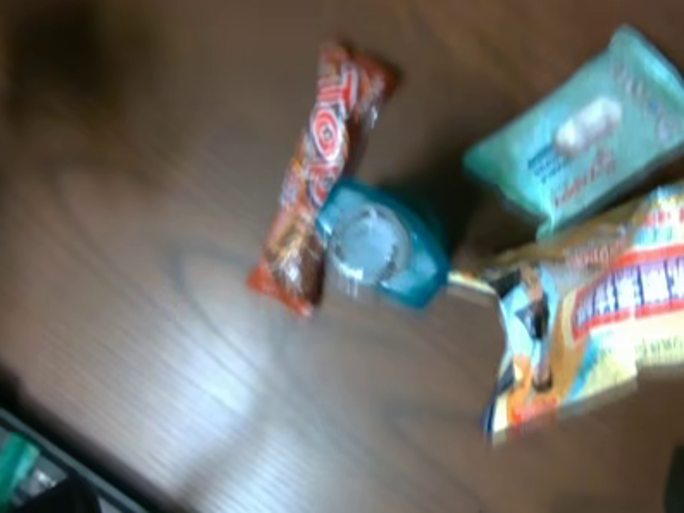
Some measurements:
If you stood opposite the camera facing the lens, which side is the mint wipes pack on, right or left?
left
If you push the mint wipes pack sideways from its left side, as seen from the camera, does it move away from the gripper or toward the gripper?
away from the gripper
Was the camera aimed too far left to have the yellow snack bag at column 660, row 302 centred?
yes
